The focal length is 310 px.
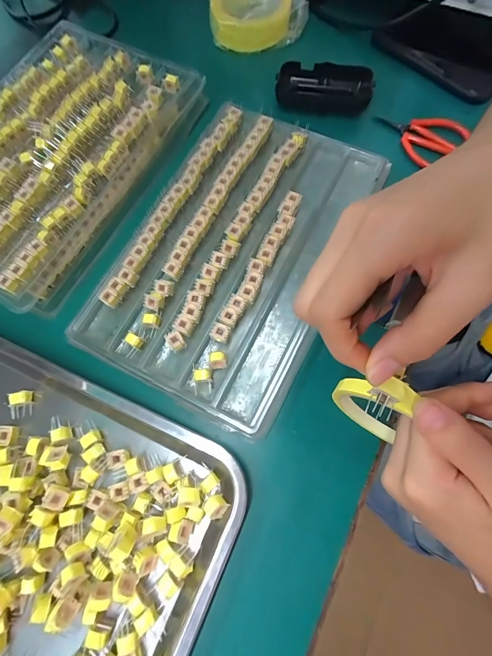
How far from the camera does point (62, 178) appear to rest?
31.9 centimetres

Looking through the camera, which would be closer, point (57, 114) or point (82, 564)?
point (82, 564)

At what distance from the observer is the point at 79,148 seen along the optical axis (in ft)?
1.078

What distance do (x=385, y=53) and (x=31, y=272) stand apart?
0.498 meters

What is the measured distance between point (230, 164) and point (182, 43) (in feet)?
1.147

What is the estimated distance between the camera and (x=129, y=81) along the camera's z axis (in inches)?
14.97

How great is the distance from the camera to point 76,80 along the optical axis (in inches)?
14.22

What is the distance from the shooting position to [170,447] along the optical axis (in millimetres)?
274

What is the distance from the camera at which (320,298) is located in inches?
5.90

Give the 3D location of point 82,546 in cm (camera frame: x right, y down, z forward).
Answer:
(-12.7, 17.0, 24.4)

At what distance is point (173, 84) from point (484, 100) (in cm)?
36.3

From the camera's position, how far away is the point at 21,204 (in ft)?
0.994

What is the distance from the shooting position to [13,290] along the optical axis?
0.927 feet

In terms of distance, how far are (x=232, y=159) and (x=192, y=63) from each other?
0.349 meters

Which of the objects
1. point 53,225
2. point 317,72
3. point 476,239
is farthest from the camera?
point 317,72

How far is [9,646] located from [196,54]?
0.762 metres

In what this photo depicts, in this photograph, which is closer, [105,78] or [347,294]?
[347,294]

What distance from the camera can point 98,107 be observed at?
0.333 meters

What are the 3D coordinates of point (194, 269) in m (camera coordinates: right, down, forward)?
(-0.053, -0.061, 0.322)

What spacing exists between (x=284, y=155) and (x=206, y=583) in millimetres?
393

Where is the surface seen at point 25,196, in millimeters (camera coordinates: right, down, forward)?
(-215, -128, 305)

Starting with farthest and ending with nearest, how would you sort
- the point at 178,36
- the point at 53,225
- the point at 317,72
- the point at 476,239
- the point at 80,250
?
the point at 178,36
the point at 317,72
the point at 80,250
the point at 53,225
the point at 476,239

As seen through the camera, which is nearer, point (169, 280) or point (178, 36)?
point (169, 280)
